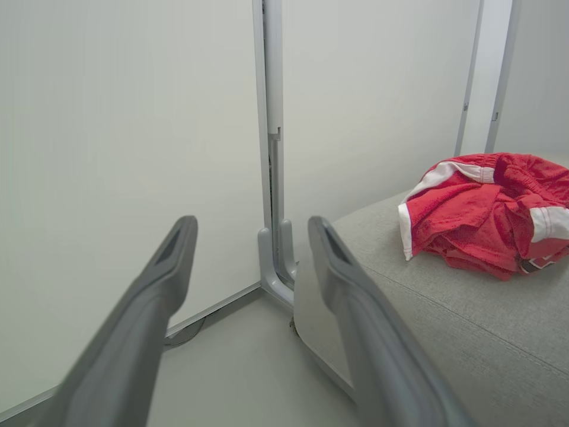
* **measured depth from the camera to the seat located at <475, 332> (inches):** 14
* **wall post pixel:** <271, 118>
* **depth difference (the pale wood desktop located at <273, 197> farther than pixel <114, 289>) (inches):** no pale wood desktop in view
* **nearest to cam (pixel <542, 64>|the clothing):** clothing
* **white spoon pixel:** not in the image
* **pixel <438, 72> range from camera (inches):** 45
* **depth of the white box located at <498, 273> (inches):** not in this picture
